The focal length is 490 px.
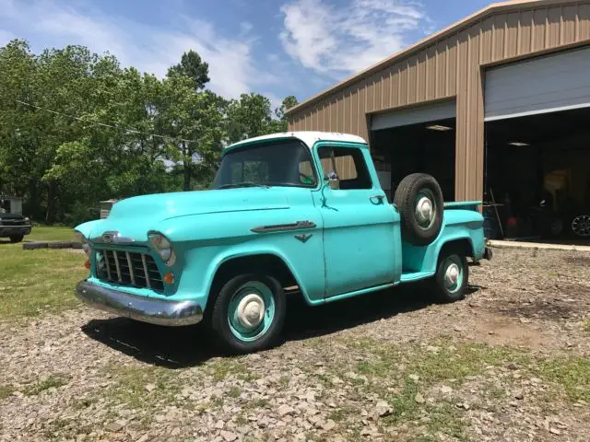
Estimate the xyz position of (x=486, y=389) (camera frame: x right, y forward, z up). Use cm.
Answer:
(142, 362, -126)

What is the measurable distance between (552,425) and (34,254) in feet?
40.1

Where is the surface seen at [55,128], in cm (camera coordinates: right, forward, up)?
(-1582, 3228, 613)

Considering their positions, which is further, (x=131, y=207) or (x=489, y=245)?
(x=489, y=245)

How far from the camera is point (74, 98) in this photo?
3272cm

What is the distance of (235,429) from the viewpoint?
3045 millimetres

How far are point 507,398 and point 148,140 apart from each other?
28897 mm

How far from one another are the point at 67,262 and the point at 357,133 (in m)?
9.96

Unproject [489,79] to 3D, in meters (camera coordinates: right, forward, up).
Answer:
(5.13, 12.89, 3.74)

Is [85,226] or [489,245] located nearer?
[85,226]

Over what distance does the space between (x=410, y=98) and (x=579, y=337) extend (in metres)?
10.9

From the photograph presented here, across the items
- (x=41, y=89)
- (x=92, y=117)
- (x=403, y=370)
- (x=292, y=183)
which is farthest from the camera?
(x=41, y=89)

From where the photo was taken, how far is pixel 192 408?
332cm

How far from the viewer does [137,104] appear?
94.3 feet

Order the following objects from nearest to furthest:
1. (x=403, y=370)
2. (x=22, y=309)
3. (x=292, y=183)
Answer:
1. (x=403, y=370)
2. (x=292, y=183)
3. (x=22, y=309)

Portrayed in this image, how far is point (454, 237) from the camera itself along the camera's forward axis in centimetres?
630

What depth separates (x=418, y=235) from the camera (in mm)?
5742

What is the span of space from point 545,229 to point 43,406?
18.0 metres

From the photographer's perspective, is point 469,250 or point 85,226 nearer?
point 85,226

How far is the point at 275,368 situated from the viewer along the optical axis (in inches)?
159

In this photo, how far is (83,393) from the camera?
11.9 feet

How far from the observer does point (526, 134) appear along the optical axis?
66.0 feet

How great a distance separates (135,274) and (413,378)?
254 centimetres
